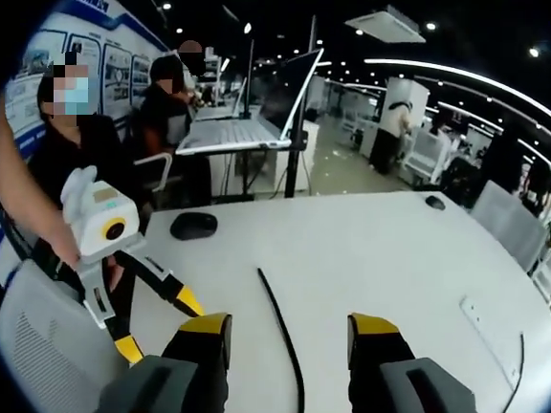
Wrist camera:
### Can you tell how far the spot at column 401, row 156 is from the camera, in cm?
289.2

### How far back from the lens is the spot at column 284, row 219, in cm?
45.6

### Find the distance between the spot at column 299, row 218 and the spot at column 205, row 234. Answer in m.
0.214

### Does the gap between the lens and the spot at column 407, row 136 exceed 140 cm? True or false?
True.

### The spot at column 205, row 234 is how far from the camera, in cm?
37.7

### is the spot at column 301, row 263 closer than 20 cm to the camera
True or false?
False.

